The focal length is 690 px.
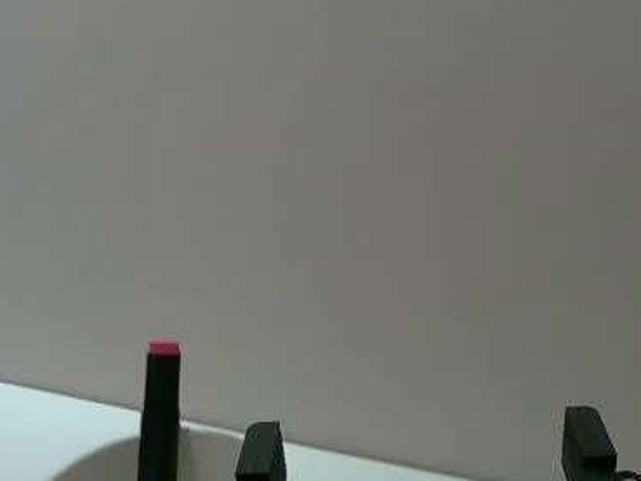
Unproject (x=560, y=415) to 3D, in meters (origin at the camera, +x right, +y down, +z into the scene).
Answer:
(0.142, 0.104, 0.391)

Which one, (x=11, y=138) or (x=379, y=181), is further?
(x=11, y=138)

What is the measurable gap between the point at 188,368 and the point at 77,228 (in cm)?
12.6

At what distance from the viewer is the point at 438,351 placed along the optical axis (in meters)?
0.412

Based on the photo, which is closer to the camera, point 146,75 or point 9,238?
point 146,75

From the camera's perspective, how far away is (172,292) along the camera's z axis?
0.485m

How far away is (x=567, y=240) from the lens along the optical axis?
35.8 centimetres

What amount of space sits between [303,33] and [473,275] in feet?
0.551

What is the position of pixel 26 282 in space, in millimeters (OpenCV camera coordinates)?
(-217, 31, 541)

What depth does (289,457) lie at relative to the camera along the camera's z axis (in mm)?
468

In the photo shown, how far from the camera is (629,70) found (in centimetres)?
32.0

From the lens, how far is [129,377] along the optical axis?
20.76 inches

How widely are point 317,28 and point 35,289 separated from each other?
30.2cm

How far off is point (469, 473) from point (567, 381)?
9.5 centimetres

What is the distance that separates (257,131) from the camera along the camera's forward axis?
1.377ft

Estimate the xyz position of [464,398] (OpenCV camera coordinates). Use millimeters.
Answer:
(89, 97, 415)

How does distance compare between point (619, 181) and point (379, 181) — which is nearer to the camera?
point (619, 181)

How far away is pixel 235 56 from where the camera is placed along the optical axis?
0.410 metres

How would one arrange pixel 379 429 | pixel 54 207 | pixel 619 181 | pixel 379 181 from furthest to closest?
pixel 54 207, pixel 379 429, pixel 379 181, pixel 619 181

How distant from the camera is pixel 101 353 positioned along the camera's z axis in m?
0.531

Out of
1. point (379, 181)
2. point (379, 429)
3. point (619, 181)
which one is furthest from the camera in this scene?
point (379, 429)

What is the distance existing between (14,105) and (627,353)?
0.427 m

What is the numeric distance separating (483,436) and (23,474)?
29.6cm
